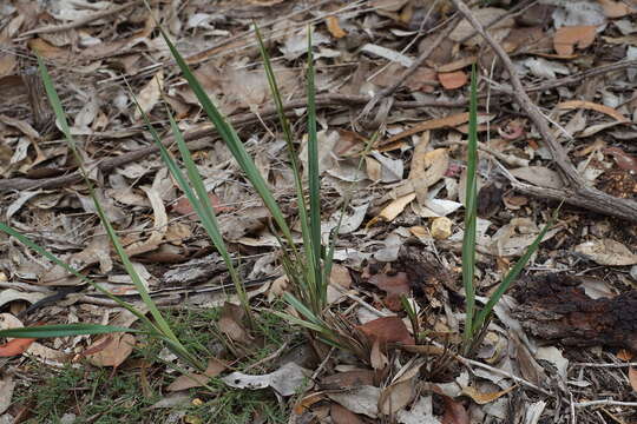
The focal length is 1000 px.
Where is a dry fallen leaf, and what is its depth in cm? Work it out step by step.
Pixel: (273, 379)
Opposite edges: (223, 381), (310, 375)
Apparent size = sqrt((310 - 223)**2 + (381 - 375)**2) = 87 px
Real size ~ 9.7 cm
Distance = focal length * real size / apparent size = 1000 * 9.7 / 87 = 111.5 cm
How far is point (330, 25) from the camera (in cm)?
165.2
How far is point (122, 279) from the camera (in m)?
1.297
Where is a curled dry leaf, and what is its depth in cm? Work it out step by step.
Pixel: (573, 38)
Opposite edges: (553, 46), (596, 30)
Apparent size = sqrt((596 - 553)**2 + (46 - 30)**2) = 46 px
Real size ~ 7.1 cm
Distance = focal length * real size / apparent size = 1000 * 7.1 / 46 = 154.3 cm
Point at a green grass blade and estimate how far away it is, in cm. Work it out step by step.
Pixel: (99, 210)
Opposite edges: (38, 57), (184, 349)
Apparent size = sqrt((184 - 38)**2 + (349 - 57)**2) = 326 px
Real size ~ 34.7 cm
Distance = focal length * real size / apparent size = 1000 * 34.7 / 326 = 106.4 cm
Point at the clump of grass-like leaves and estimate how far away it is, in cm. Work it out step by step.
Pixel: (470, 242)
Opposite edges: (474, 65), (477, 345)
Apparent size = sqrt((477 - 474)**2 + (345 - 65)**2) = 280 px
Real size ~ 29.8 cm
Distance = focal length * real size / apparent size = 1000 * 29.8 / 280 = 106.4 cm
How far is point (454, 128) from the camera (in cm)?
145.7
